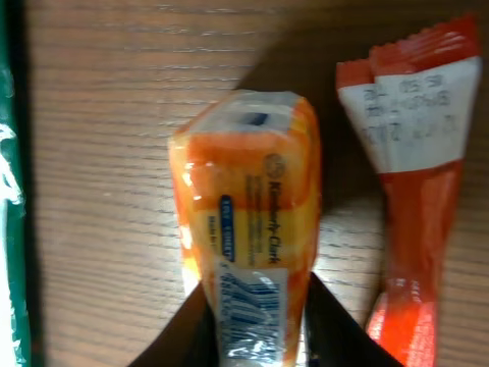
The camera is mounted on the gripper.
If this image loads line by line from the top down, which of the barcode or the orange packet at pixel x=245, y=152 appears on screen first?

the orange packet

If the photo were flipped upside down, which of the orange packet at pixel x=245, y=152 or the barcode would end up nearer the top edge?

the barcode

